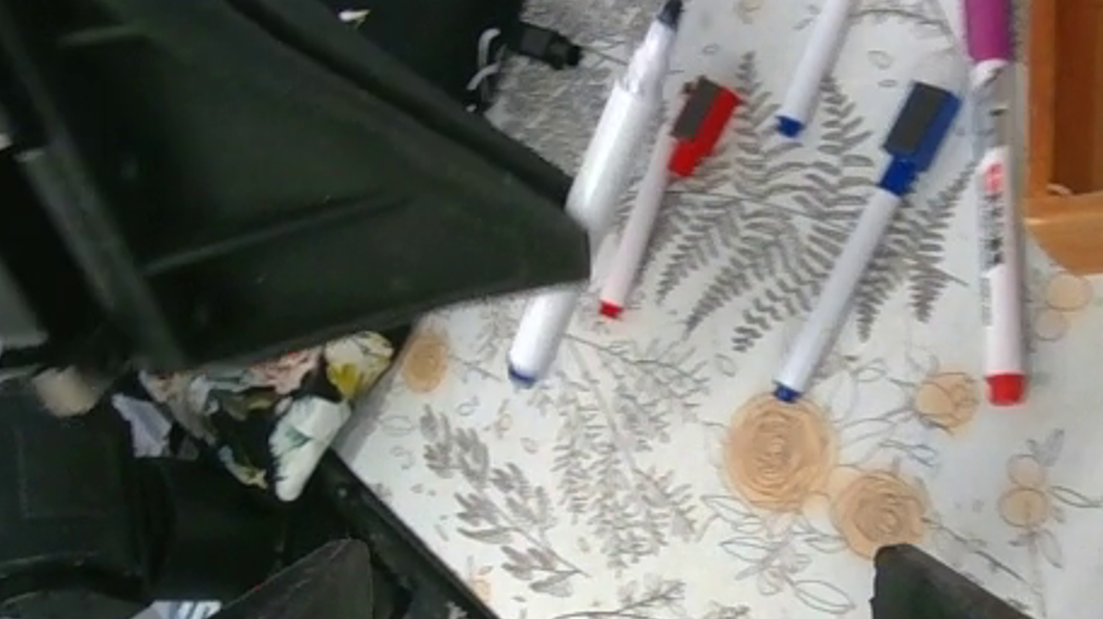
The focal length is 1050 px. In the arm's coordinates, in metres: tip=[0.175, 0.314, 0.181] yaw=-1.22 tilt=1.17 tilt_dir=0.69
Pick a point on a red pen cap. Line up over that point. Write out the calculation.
Red pen cap: at (705, 112)
Going straight down, the gripper lands at: (1018, 590)
Error right in the picture ≈ -0.091 m
Error up in the picture ≈ 0.162 m
Picture right, in the arm's axes = (cos(yaw), sin(yaw)) = (cos(-1.22), sin(-1.22)) = (0.344, -0.939)
Picture up, in the arm's axes = (-sin(yaw), cos(yaw)) = (0.939, 0.344)
Move = error right · picture right + error up · picture up = -0.091 · (0.344, -0.939) + 0.162 · (0.939, 0.344) = (0.121, 0.141) m
Target = tip + move = (0.175, 0.314) + (0.121, 0.141) = (0.296, 0.455) m
Length of the move = √(0.121² + 0.141²) = 0.186 m
Lined up already (within 0.02 m)? 0.186 ≥ 0.02, so no
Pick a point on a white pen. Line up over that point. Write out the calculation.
White pen: at (927, 114)
Going straight down, the gripper lands at: (1018, 590)
Error right in the picture ≈ -0.014 m
Error up in the picture ≈ 0.139 m
Picture right, in the arm's axes = (cos(yaw), sin(yaw)) = (cos(-1.22), sin(-1.22)) = (0.344, -0.939)
Picture up, in the arm's axes = (-sin(yaw), cos(yaw)) = (0.939, 0.344)
Move = error right · picture right + error up · picture up = -0.014 · (0.344, -0.939) + 0.139 · (0.939, 0.344) = (0.126, 0.061) m
Target = tip + move = (0.175, 0.314) + (0.126, 0.061) = (0.301, 0.375) m
Length of the move = √(0.126² + 0.061²) = 0.140 m
Lined up already (within 0.02 m)? 0.140 ≥ 0.02, so no
